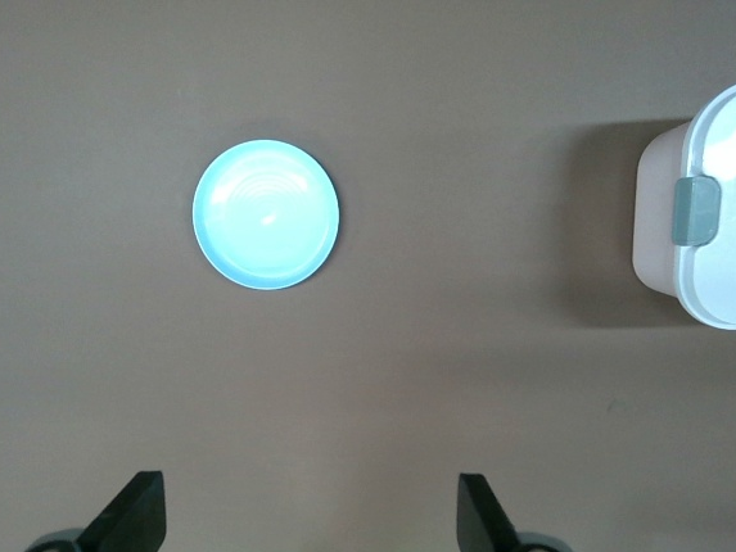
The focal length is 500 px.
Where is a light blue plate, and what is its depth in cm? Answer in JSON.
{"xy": [265, 206], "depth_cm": 62.5}
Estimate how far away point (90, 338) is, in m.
0.68
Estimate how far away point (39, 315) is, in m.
0.67
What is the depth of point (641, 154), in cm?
60.8
